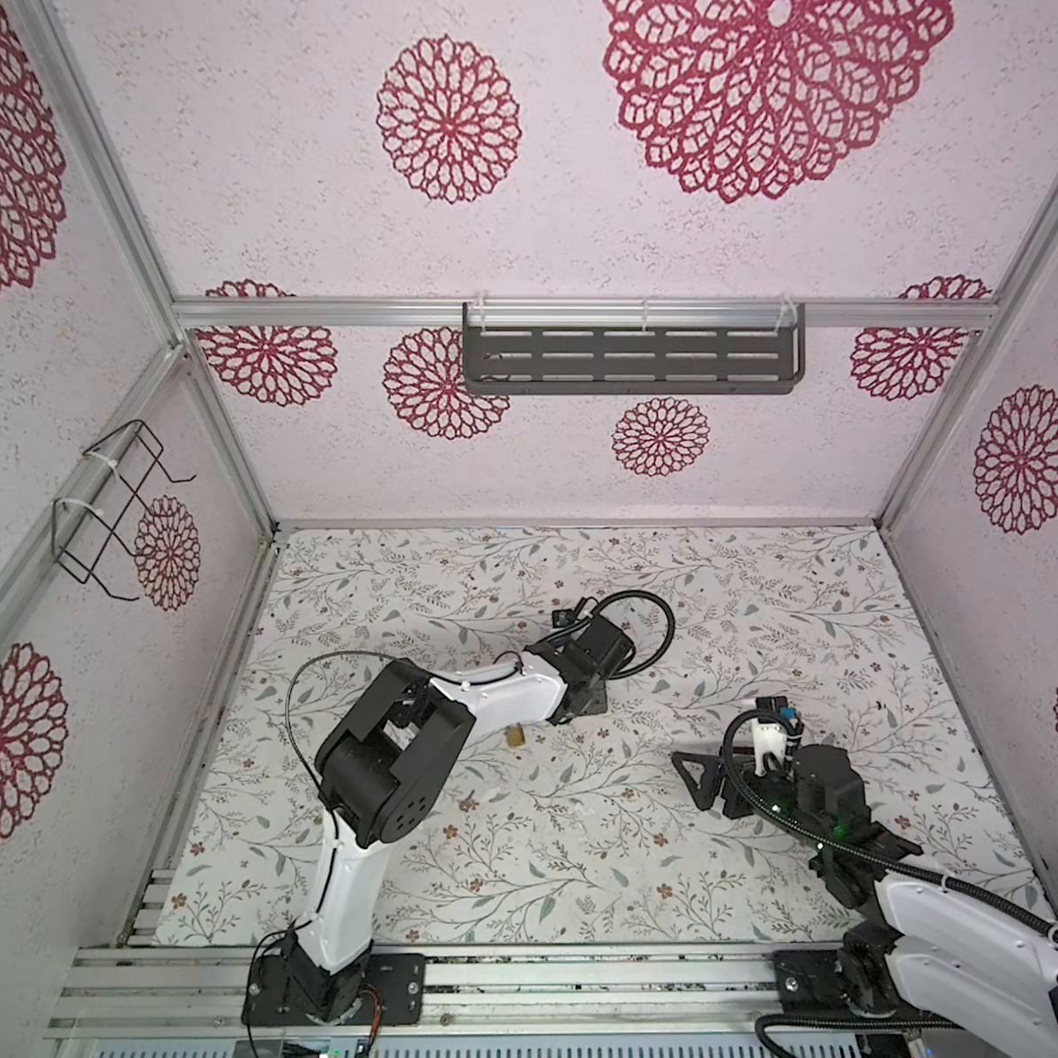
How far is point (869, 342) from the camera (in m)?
1.009
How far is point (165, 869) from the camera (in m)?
0.863
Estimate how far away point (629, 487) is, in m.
1.233
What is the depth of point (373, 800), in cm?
52.0
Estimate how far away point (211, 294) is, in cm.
93.8
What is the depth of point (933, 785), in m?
0.917
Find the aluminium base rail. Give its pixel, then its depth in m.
(652, 991), 0.767 m
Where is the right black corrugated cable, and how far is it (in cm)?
(1030, 919), 50.5 cm
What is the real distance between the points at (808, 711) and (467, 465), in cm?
70.2
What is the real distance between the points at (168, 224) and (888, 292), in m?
0.998
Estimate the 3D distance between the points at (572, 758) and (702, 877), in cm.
23.0
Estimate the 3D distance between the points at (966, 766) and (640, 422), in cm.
71.9
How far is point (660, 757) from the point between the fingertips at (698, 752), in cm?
9.2
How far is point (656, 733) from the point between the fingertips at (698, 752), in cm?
10.7
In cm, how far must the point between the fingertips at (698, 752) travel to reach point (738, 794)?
10.9
